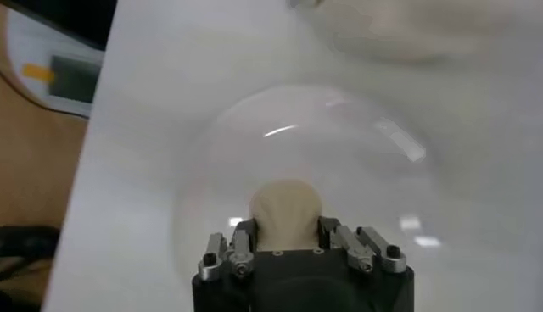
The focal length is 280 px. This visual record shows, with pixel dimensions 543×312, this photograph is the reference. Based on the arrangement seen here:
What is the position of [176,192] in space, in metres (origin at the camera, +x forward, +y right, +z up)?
(0.340, -0.119, -0.038)

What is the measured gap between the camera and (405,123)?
0.355m

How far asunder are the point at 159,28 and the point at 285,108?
18.8 cm

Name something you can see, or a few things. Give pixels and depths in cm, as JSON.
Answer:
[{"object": "steamed baozi", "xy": [285, 206], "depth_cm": 22.7}]

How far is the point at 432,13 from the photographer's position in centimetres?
35.3

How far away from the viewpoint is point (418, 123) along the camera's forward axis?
357 mm

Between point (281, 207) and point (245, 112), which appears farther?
point (245, 112)

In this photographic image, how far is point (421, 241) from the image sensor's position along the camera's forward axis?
0.349 meters

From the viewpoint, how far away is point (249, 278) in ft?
0.470

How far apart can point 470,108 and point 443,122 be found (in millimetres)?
42

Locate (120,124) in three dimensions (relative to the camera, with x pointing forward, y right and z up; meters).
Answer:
(0.343, -0.190, 0.046)

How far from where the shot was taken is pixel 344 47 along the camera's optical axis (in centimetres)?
35.4

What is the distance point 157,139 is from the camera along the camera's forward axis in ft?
1.129

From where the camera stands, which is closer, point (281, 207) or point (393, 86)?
point (281, 207)

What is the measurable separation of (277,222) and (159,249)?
19.5cm

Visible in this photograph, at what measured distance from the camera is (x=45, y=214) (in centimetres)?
109.9

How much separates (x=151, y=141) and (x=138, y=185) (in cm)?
5.6

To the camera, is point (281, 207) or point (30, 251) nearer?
point (281, 207)
